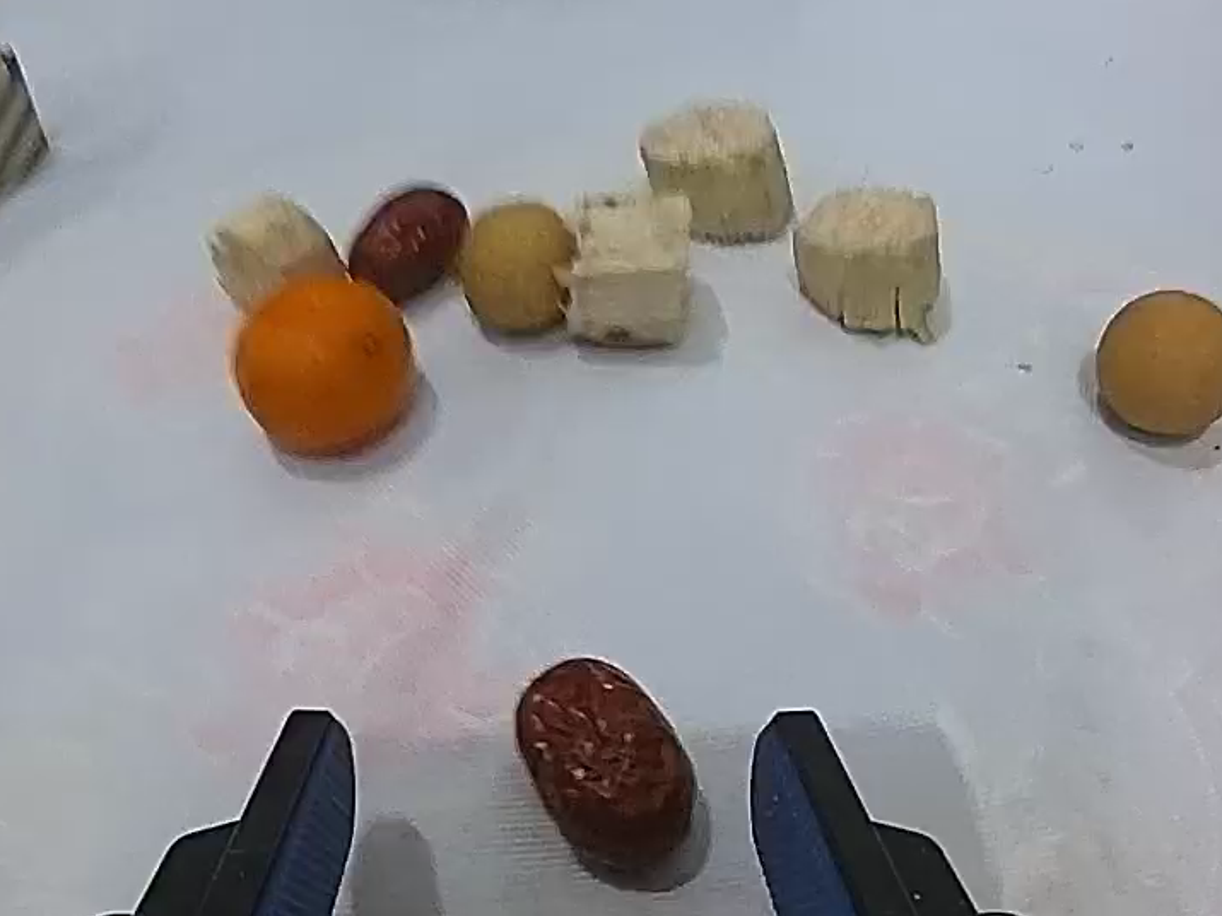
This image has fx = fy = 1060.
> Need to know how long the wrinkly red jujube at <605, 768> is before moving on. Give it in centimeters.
About 2.8 centimeters
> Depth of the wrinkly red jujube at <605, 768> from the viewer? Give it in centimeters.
About 12.7 centimeters
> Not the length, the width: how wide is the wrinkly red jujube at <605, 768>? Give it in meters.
About 0.019 meters
